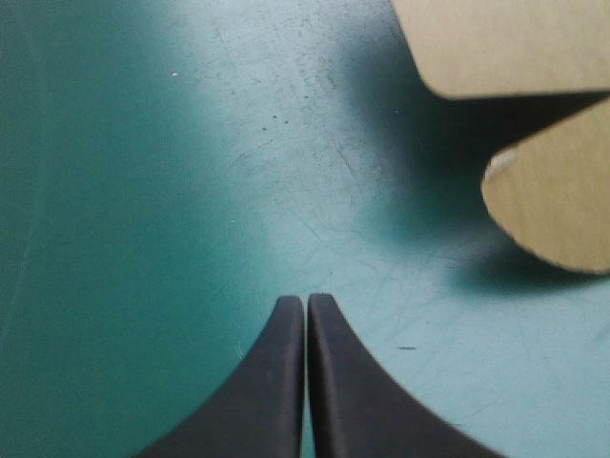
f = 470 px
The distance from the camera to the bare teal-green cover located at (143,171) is 33.6 centimetres.
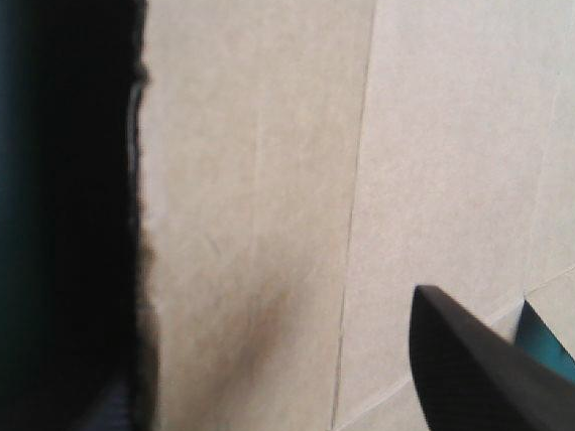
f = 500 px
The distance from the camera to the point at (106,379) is 8.0 centimetres.
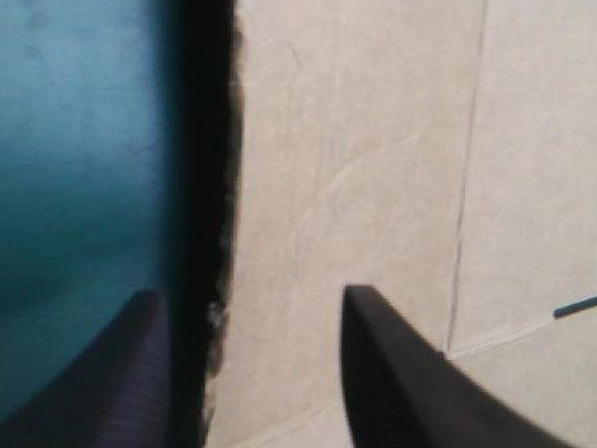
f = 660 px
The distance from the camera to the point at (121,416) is 8.4 centimetres.
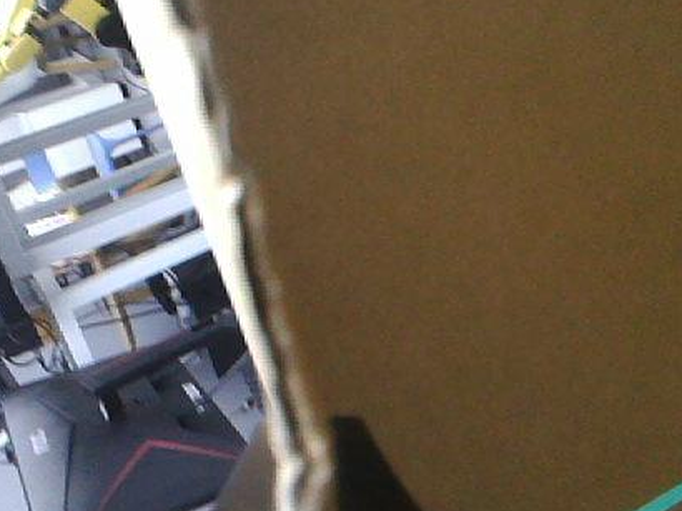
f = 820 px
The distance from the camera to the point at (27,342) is 201.3 centimetres.
